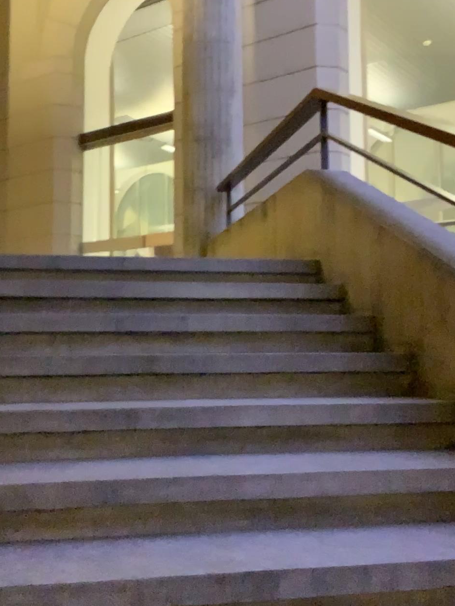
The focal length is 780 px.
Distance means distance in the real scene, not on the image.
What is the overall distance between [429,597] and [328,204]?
218cm

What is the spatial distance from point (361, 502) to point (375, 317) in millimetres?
1169

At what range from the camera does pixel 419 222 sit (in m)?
3.04

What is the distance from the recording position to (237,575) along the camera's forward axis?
1751 millimetres

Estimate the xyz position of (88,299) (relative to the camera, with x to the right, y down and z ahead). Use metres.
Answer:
(-0.57, -0.02, 3.20)

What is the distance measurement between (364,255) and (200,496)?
1580mm

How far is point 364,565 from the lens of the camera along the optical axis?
5.99 feet

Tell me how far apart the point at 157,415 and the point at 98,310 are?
2.48 feet

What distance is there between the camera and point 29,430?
2336 millimetres

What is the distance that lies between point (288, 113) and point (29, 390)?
2590 mm

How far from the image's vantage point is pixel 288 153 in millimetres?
4571

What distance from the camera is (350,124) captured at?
13.1 ft

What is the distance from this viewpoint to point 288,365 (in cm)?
286

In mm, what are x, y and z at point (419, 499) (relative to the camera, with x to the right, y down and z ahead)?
(532, 545, 2223)

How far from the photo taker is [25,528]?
1956mm

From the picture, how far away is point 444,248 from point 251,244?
2088mm

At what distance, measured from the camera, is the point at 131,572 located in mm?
1691

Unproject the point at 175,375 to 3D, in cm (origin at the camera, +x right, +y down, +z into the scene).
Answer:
(-18, 25, 275)
